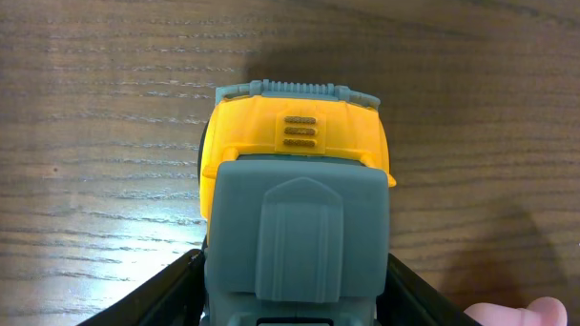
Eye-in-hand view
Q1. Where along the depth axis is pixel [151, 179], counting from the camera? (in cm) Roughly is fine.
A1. The depth is 13cm.

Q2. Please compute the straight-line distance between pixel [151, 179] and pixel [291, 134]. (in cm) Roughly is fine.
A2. About 8cm, straight-line.

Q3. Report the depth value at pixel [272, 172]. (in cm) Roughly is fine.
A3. Maybe 7cm.

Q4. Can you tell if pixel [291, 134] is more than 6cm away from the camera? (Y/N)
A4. Y

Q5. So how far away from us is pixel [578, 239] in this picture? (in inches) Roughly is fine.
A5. 6in or so.

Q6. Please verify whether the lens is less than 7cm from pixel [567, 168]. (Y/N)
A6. N

